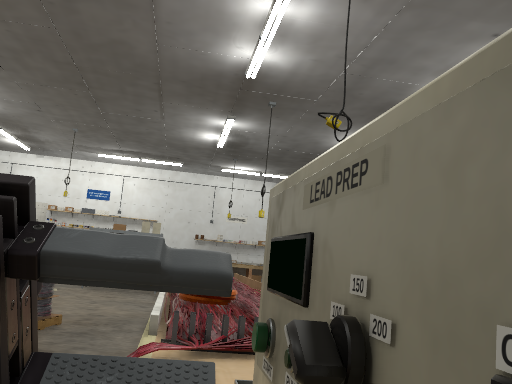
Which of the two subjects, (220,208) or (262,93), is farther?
(220,208)

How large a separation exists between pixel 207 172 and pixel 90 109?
6323 millimetres

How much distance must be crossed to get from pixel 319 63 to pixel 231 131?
4057 millimetres

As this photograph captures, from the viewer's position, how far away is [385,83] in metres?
6.737

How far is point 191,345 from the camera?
1.120 m

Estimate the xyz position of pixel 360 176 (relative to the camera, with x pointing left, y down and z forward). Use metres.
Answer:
(-0.052, -0.008, 0.242)

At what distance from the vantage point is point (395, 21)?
5045 mm

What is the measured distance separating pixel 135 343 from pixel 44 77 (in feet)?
15.164

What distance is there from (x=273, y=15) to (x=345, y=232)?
5017mm

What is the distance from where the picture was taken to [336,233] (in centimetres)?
27.0

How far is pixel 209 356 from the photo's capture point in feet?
3.639

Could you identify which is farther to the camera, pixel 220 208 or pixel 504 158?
pixel 220 208

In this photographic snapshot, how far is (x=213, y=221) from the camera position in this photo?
15753 millimetres

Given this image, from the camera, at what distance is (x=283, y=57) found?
20.346 ft

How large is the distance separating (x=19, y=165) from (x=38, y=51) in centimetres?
934.5

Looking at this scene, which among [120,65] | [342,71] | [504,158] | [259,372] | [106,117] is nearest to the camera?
[504,158]

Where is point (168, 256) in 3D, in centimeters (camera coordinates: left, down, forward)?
(3.6, 2.6, 19.9)

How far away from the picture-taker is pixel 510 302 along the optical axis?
0.126 metres

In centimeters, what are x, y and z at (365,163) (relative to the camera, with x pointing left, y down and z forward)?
(-5.3, -1.4, 23.7)

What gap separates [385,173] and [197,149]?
12.094m

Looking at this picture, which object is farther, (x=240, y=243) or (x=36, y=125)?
(x=240, y=243)

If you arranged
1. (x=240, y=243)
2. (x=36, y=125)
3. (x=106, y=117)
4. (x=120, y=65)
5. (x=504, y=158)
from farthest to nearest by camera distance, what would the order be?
(x=240, y=243), (x=36, y=125), (x=106, y=117), (x=120, y=65), (x=504, y=158)

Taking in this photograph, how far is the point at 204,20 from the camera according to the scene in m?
5.406
